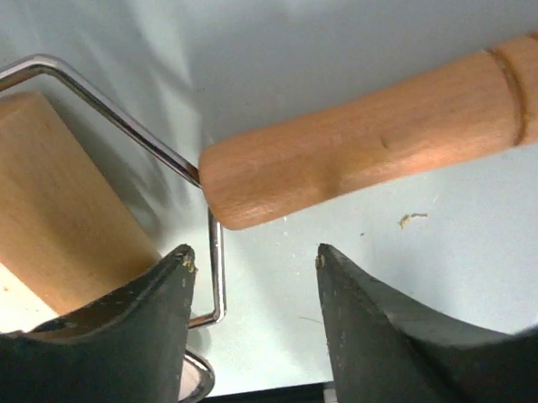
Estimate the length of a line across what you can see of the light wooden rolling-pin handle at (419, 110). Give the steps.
Real span ≈ 2.5 cm
Endpoints: (409, 79), (439, 167)
Span in pixels = √((439 − 409)² + (167 − 79)²) = 93 px
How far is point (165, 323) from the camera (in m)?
0.095
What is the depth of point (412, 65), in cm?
11.7
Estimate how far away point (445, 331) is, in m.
0.065
